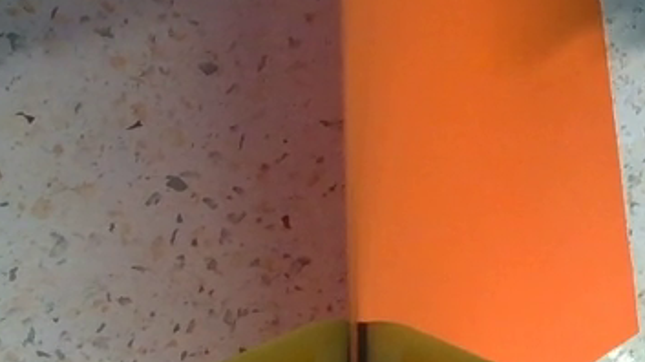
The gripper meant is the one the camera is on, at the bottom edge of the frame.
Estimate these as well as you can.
end effector tip to the orange sheet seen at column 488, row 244 distance = 11.8 centimetres.
